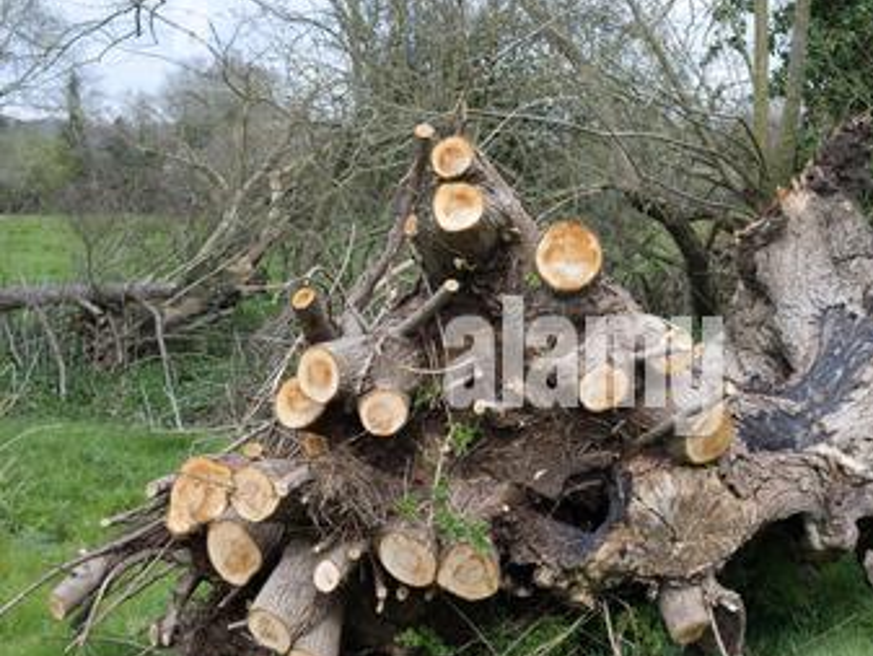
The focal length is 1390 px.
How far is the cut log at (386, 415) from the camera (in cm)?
558.6
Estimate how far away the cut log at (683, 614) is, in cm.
562.5
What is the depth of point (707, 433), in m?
5.695
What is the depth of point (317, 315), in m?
5.754
